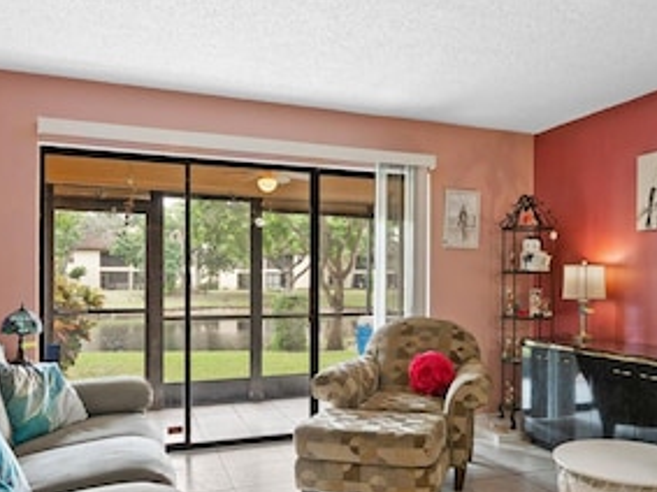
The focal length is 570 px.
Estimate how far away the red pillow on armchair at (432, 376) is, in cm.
362.7
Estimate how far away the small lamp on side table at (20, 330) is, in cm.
327.9
